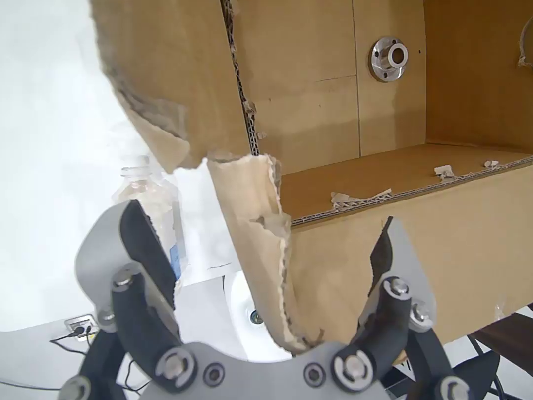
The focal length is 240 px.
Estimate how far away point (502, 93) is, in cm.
24.4
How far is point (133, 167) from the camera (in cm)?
24.9
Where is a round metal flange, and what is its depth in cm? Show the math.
Location: (388, 60)
Opposite edges: (380, 81), (395, 37)
Size in pixels = √((395 − 380)² + (81 − 37)²) = 46 px
True size ≈ 5.9 cm
Depth = focal length × true size ÷ size in pixels = 240 × 5.9 ÷ 46 = 30.8 cm
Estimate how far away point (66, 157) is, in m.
0.269
